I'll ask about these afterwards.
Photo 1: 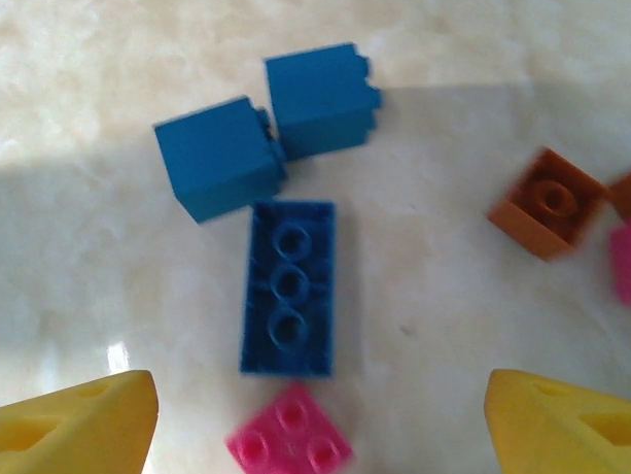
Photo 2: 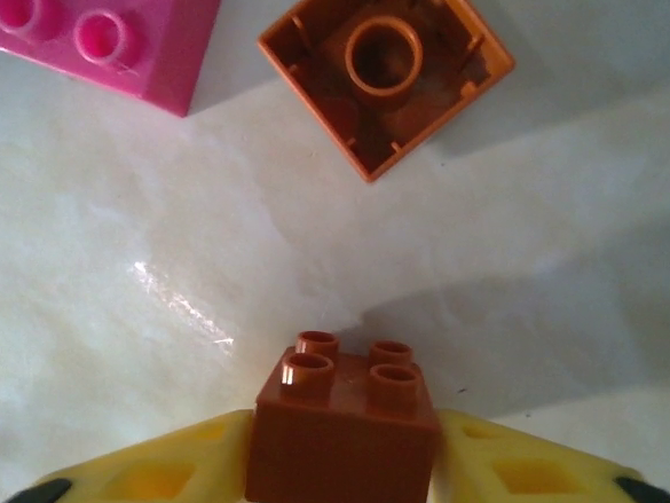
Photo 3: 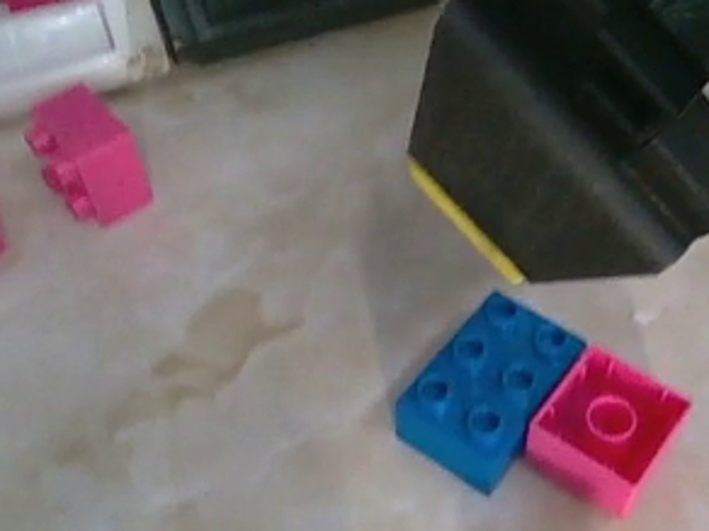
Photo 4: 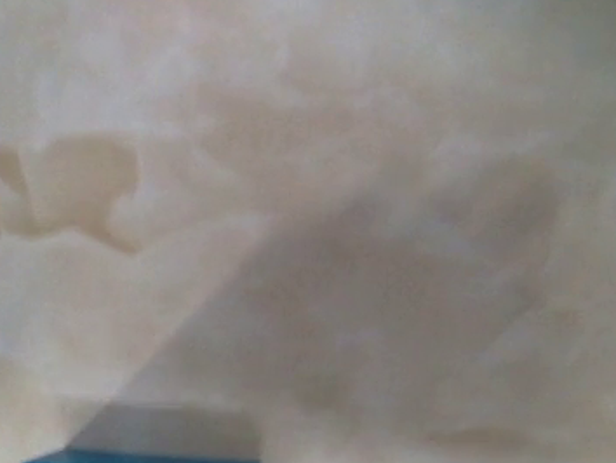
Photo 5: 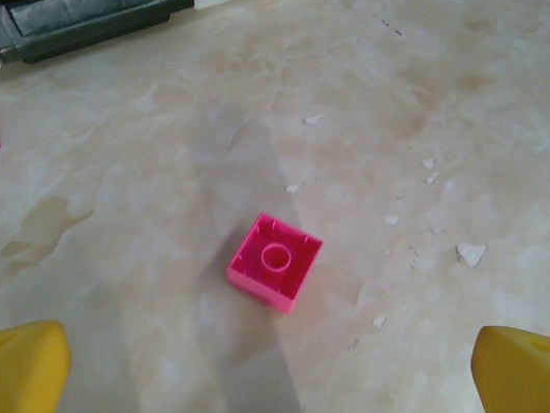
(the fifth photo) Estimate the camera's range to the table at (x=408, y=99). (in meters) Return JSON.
{"result_m": 0.264}
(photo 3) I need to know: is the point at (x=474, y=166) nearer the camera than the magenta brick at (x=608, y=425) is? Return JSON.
{"result": true}
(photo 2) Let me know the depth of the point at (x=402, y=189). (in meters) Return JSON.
{"result_m": 0.101}
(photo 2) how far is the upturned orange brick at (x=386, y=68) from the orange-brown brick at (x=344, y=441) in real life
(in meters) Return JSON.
{"result_m": 0.071}
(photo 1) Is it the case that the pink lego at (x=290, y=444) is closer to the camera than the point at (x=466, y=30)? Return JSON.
{"result": true}
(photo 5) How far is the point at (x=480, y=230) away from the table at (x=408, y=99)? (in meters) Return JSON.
{"result_m": 0.097}
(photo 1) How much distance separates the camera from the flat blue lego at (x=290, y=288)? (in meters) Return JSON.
{"result_m": 0.149}
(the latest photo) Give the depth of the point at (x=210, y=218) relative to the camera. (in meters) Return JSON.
{"result_m": 0.209}
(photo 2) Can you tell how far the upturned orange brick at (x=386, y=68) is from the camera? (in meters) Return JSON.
{"result_m": 0.090}
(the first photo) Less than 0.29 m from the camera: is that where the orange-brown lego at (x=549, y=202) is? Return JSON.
{"result": true}
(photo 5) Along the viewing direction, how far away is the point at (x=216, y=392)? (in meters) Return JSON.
{"result_m": 0.168}
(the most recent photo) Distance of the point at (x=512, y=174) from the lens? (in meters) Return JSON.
{"result_m": 0.238}
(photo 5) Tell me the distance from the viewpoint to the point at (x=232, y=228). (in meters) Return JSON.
{"result_m": 0.207}
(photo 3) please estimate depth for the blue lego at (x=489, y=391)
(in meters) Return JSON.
{"result_m": 0.251}
